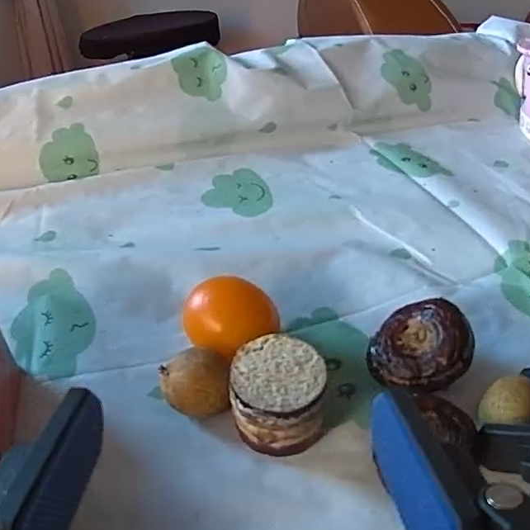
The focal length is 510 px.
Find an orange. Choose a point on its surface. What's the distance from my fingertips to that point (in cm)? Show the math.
Where the fingertips would meet: at (234, 399), depth: about 13.1 cm
Orange: at (229, 312), depth: about 19.0 cm
Ahead = object depth - fingertip depth = 19.0 - 13.1 = 5.9 cm
Right of the fingertips: about -0.2 cm
Down from the fingertips: about -1.8 cm
Distance = sqrt(ahead^2 + right^2 + down^2) = sqrt(5.9^2 + (-0.2)^2 + (-1.8)^2) = 6.2 cm
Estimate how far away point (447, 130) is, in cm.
38.1
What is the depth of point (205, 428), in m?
0.18
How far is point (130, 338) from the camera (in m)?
0.22
